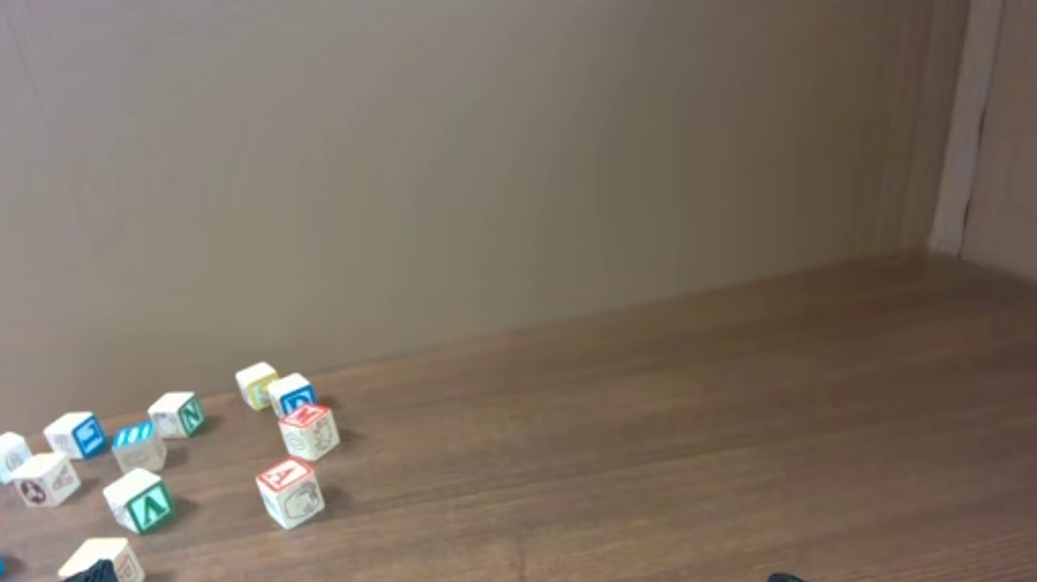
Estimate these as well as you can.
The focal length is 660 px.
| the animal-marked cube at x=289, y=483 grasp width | 3 centimeters |
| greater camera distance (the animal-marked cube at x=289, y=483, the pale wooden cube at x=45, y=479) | the pale wooden cube |
